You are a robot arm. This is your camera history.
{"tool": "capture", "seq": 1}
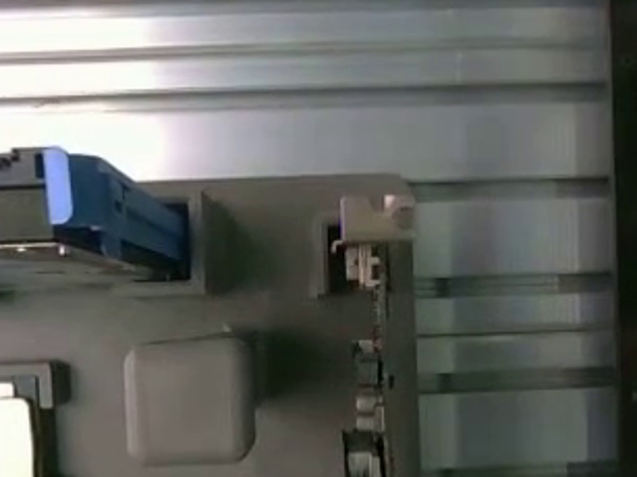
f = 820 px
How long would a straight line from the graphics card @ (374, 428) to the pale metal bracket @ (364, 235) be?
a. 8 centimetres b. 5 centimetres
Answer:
a. 8 centimetres
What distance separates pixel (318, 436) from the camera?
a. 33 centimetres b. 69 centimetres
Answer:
a. 33 centimetres
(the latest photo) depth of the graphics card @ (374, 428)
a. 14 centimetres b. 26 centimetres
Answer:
b. 26 centimetres
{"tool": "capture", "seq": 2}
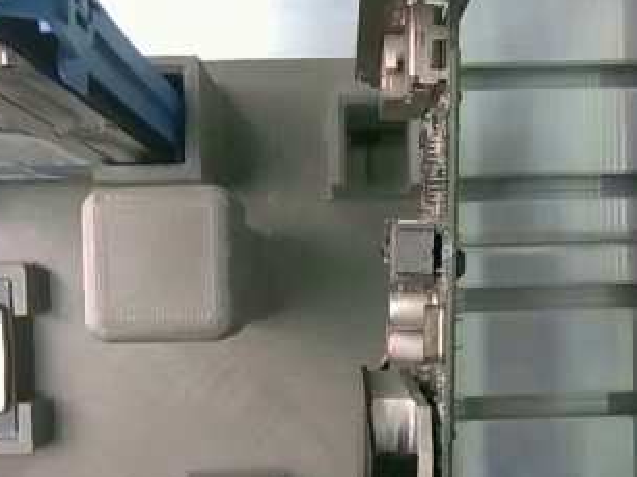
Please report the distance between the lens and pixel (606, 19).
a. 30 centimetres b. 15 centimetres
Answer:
a. 30 centimetres
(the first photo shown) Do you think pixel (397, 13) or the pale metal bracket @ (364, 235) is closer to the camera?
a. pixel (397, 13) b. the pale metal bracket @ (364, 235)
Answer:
b. the pale metal bracket @ (364, 235)
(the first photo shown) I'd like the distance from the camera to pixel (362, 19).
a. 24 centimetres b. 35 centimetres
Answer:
b. 35 centimetres
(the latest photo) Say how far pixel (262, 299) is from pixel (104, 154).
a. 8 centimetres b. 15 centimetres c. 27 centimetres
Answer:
a. 8 centimetres
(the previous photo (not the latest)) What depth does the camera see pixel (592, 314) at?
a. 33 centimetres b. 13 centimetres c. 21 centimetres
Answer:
a. 33 centimetres
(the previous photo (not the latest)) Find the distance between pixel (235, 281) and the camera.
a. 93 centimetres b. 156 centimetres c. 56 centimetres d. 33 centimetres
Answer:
d. 33 centimetres
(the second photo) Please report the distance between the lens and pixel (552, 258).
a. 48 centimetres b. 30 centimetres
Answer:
b. 30 centimetres
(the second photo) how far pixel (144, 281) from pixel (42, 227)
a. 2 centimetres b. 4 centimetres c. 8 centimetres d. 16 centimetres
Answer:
d. 16 centimetres
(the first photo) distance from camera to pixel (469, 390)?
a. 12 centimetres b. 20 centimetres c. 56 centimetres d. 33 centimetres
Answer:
d. 33 centimetres
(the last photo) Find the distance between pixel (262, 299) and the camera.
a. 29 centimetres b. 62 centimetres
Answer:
a. 29 centimetres
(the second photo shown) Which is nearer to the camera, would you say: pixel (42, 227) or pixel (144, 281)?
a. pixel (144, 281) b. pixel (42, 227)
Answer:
a. pixel (144, 281)
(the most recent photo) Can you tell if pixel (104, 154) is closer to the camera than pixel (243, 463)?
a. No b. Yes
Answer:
b. Yes
